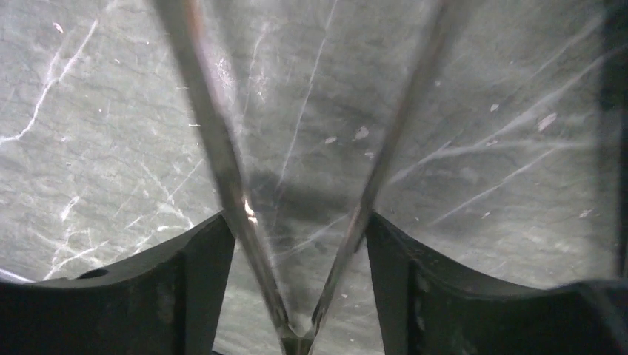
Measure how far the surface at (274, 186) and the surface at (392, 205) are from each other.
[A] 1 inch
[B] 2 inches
[B]
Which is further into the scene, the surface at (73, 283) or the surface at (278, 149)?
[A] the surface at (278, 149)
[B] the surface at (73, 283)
[A]
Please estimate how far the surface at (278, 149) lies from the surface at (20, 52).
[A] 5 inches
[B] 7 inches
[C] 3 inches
[A]
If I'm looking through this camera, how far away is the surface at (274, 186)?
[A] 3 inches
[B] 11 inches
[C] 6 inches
[C]
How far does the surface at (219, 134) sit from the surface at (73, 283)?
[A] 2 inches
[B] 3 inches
[B]
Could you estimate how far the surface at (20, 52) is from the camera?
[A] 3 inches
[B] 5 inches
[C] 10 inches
[B]
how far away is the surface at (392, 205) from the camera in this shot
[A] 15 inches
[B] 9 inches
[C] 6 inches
[C]
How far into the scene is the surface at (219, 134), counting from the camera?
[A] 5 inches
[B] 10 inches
[A]
